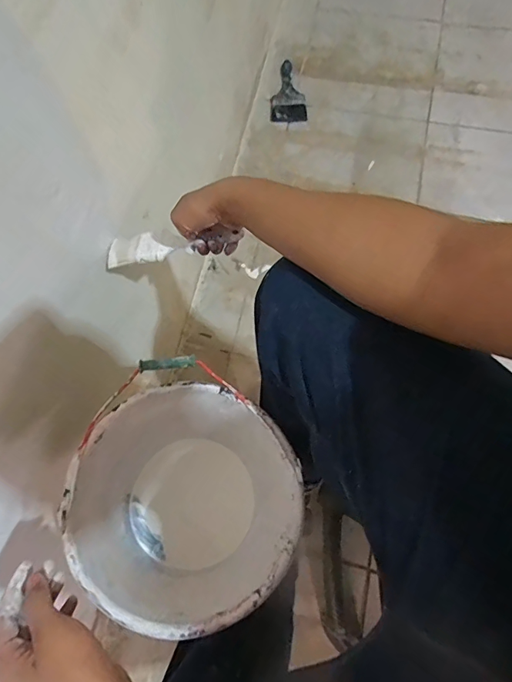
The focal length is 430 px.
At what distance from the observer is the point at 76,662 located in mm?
322

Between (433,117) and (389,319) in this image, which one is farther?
(433,117)

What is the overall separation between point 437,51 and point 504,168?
0.422 meters

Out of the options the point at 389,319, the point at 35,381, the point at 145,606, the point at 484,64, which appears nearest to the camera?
the point at 389,319

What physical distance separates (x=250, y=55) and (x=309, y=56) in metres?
0.227

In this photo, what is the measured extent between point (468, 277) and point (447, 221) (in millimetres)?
60

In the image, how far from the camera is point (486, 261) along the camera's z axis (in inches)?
11.71

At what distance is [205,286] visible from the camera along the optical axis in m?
1.090

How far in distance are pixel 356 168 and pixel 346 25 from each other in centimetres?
48.2

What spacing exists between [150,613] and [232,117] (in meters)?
1.117

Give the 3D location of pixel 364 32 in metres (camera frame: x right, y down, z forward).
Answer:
(0.319, -0.908, 1.274)

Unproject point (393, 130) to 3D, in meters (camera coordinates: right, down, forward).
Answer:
(0.382, -0.588, 1.207)

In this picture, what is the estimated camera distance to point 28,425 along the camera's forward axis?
54.1 cm

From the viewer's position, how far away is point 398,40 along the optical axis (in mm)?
1258

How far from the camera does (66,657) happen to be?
323 millimetres

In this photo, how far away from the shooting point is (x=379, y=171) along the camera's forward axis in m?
1.173

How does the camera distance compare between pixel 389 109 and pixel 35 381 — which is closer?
pixel 35 381

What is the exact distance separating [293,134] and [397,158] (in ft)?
0.975

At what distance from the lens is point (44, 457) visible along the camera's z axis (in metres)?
0.597

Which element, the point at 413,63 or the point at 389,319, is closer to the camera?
the point at 389,319

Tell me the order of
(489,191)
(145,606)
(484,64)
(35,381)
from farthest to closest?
(484,64) > (489,191) > (35,381) > (145,606)

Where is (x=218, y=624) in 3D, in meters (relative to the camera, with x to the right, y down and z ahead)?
(-0.041, 0.304, 0.455)

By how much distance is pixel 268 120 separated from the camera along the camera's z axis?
1235 mm
